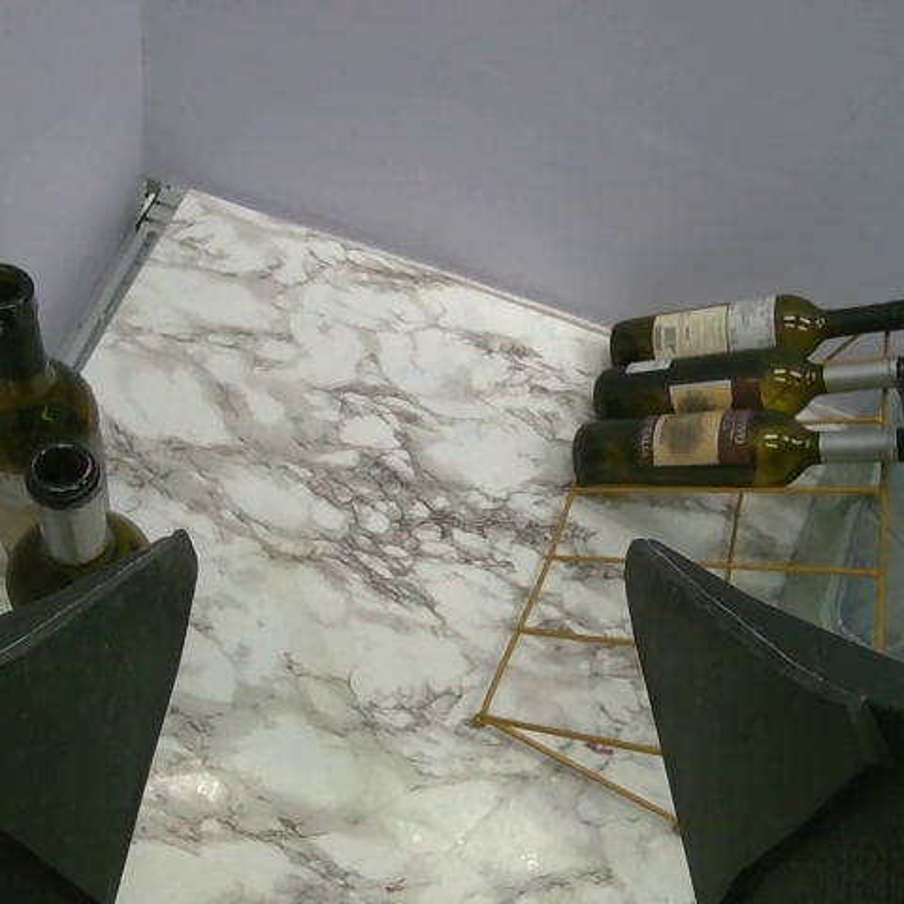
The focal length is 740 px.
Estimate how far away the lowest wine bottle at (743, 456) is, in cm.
65.9
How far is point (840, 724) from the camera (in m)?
0.070
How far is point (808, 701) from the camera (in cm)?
7.6
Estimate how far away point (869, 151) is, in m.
0.710
